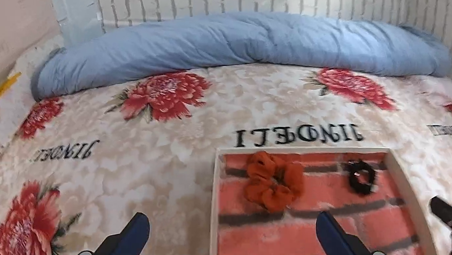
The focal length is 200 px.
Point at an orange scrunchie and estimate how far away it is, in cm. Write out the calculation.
Position in the image: (265, 168)
Opposite edges: (247, 174), (301, 194)
Apparent size = √((301 − 247)² + (194 − 174)²) = 58 px
True size ≈ 8.0 cm
Distance = focal length × true size / apparent size = 200 × 8.0 / 58 = 27.6 cm
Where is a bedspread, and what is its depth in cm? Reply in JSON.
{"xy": [87, 160], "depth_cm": 35.3}
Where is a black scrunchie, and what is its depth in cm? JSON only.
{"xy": [364, 189], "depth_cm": 27.6}
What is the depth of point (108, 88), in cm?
59.1
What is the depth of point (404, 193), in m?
0.26
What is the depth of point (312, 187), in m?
0.29
